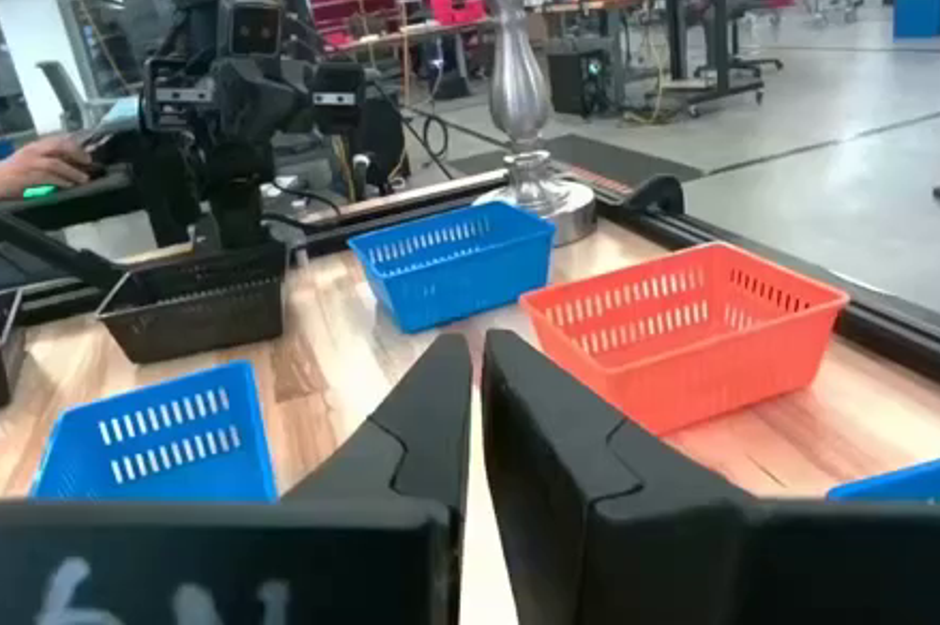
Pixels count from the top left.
> how far do I still have to push forward to be even with the orange basket located at [669, 311]
0.328 m
> Lateral shift needed to align the end effector with the orange basket located at [669, 311]?
0.167 m right
> Advance the TCP 0.57 m along its approach direction: would it remain short of the blue basket located at [455, 262]? Return a boolean.
False
